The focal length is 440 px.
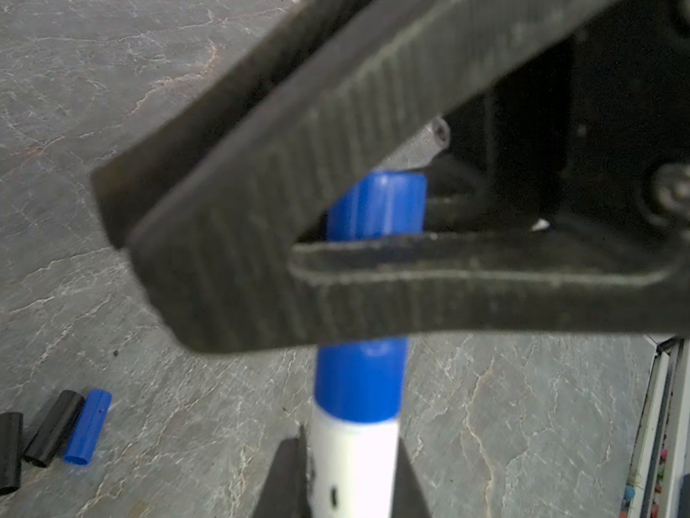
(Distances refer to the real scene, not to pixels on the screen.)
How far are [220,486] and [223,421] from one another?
3.4cm

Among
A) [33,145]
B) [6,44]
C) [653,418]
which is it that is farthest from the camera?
[653,418]

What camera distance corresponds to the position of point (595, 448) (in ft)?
1.371

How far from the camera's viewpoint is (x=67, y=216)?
313 mm

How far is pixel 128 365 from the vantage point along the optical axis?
0.279m

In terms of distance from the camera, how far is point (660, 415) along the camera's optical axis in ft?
1.643

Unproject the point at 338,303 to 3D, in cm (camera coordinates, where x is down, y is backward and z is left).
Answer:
(0.4, -5.0, 0.1)

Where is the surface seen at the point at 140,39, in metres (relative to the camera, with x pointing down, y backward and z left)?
(-0.226, -0.459, 0.226)

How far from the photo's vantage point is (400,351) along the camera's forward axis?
0.062 meters

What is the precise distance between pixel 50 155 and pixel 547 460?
1.505ft

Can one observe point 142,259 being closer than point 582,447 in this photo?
Yes

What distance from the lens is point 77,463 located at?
0.240 metres

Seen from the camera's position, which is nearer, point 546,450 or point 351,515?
point 351,515

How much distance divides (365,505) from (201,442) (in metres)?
0.240

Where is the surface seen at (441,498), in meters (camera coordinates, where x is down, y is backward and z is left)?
(0.152, -0.326, -0.066)

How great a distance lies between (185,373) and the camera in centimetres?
29.3

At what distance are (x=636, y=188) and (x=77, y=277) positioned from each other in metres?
0.321

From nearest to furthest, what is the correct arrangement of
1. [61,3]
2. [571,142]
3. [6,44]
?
1. [571,142]
2. [6,44]
3. [61,3]

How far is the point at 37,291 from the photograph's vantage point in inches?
10.93

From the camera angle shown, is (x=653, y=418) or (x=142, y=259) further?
(x=653, y=418)

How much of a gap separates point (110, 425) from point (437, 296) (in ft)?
0.868

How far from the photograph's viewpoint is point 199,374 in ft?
0.973

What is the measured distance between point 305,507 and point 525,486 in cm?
35.0
